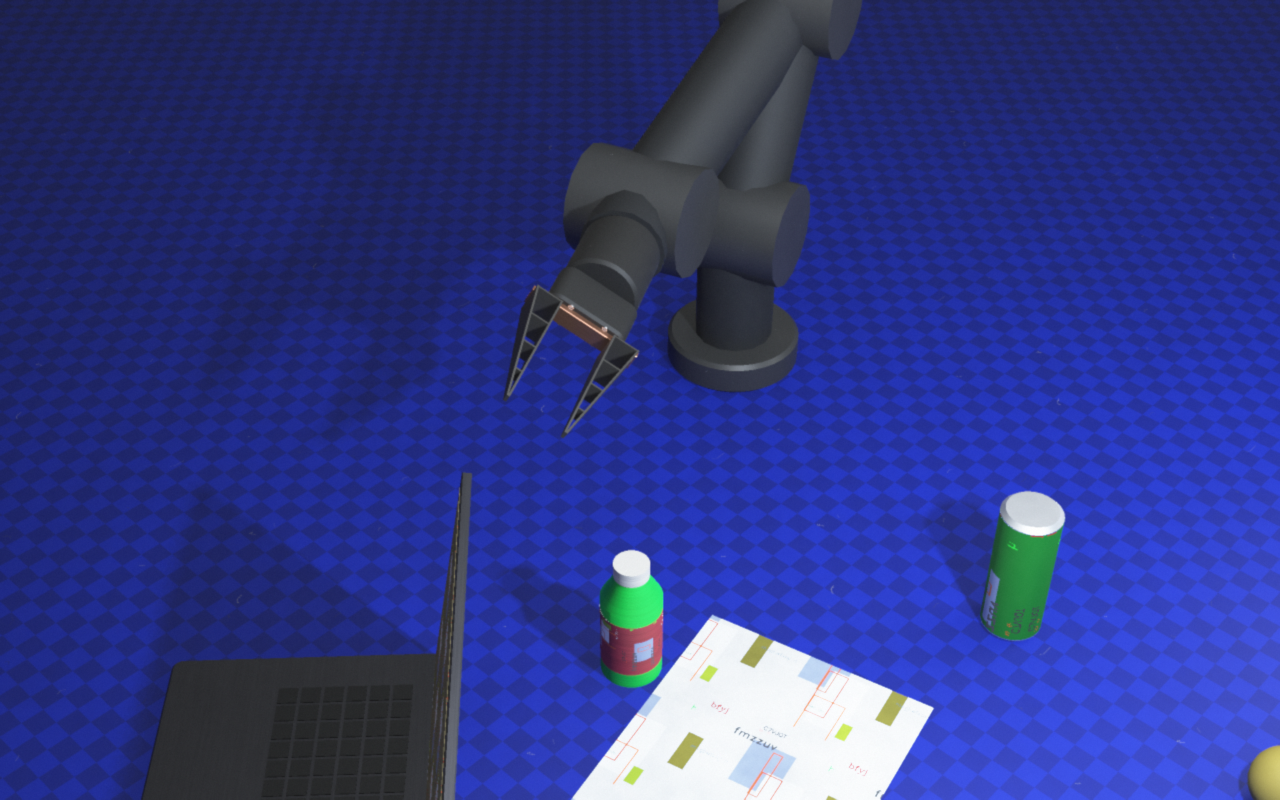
Find the distance between the can at (1021, 565) and the camera. Round it. 1.4 metres.
Depth to the bottle at (631, 622), please. Round it. 1.3 metres.
In terms of depth, which comes first from the camera: point (439, 181) or point (1276, 765)? Point (1276, 765).
how far away is point (605, 649) from the camera in this shot
Round it. 1.4 metres.
Estimate the distance from the camera to point (1086, 81). Round it. 2.2 metres.
Determine whether point (1014, 631) or point (812, 239) is closer to the camera. Point (1014, 631).
From the camera, how far is point (596, 75)? Round it. 2.3 metres.
What distance is there between the bottle at (631, 622) and the can at (1021, 565)? Round it. 0.3 metres.
